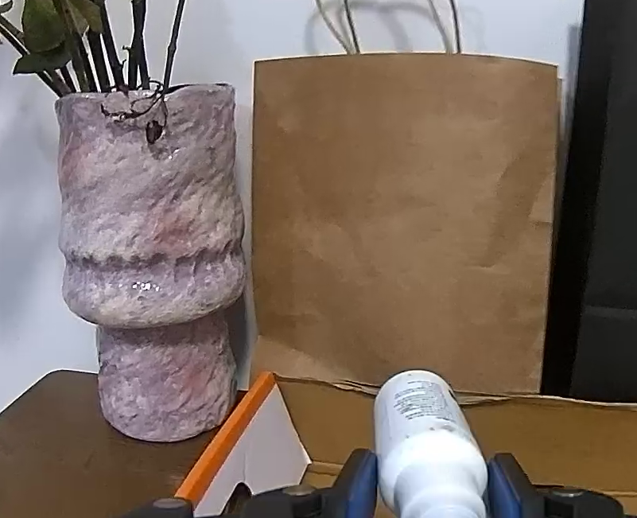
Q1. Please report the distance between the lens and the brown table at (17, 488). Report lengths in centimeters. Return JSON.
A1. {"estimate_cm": 34.5}

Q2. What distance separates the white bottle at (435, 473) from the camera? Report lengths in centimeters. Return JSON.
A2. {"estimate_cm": 12.1}

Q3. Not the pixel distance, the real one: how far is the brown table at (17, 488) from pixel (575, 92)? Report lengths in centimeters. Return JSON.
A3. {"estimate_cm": 45.4}

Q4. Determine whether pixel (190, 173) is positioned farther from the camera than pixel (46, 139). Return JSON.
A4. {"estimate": false}

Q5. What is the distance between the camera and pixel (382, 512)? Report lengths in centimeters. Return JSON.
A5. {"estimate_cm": 32.8}

